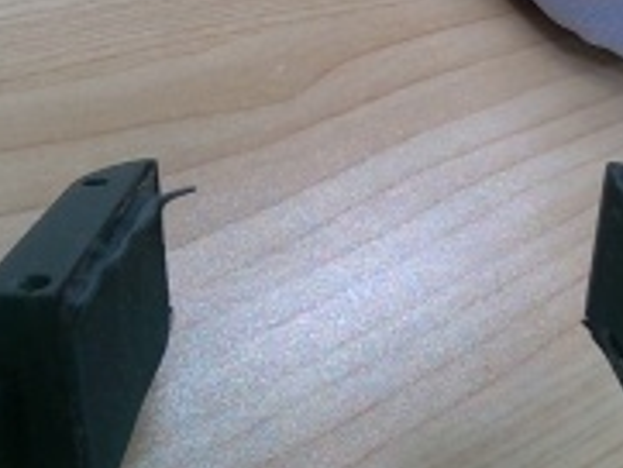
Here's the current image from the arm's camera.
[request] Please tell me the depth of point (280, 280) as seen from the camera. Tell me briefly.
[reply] I'd say 12.7cm.
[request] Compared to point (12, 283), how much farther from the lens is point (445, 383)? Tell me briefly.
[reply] By about 5.4cm.
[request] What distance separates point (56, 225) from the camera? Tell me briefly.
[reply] That's 8.2cm.
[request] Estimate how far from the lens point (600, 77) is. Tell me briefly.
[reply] Estimated at 17.4cm.
